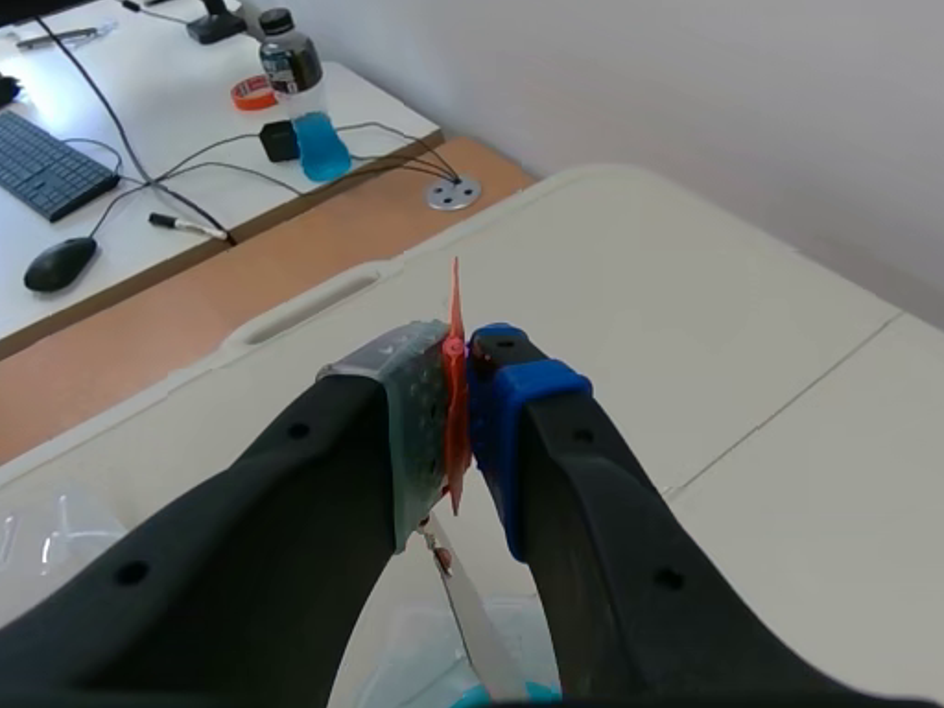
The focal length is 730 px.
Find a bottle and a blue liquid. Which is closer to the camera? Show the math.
Bottle: pixel (290, 58), depth ≈ 88.4 cm
Blue liquid: pixel (327, 163), depth ≈ 100.6 cm
Compare the depths: 88.4 < 100.6
Answer: bottle
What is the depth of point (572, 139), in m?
0.861
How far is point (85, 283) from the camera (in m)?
0.902
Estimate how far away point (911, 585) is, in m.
0.317
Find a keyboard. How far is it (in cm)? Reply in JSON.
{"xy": [52, 177], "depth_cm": 107.7}
